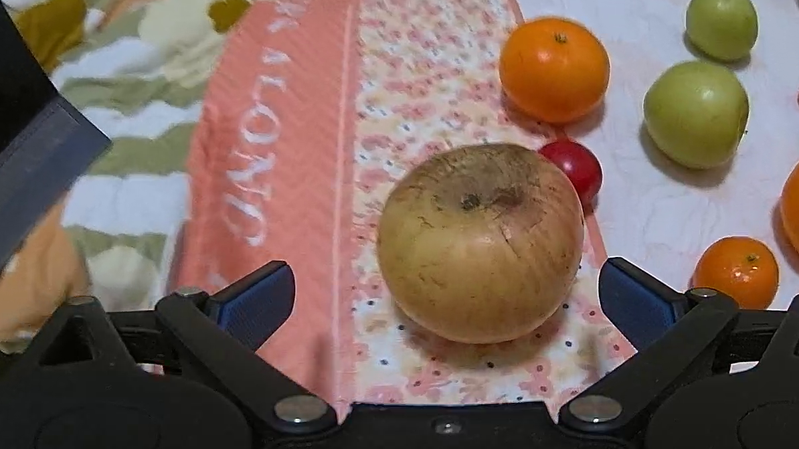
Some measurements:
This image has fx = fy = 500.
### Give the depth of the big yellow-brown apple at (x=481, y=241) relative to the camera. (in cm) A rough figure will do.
15

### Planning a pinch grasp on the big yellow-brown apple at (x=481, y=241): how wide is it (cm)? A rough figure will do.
7

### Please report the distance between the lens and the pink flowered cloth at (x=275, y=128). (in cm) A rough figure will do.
25

